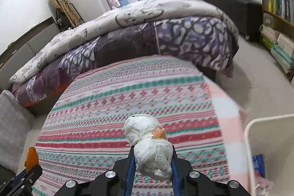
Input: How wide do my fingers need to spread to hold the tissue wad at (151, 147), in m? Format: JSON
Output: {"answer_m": 0.030}
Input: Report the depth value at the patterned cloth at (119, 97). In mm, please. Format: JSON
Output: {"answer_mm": 332}
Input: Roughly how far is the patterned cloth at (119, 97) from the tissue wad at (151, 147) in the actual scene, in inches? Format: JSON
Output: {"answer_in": 10.1}
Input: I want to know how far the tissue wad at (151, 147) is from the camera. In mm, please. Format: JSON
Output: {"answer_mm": 103}
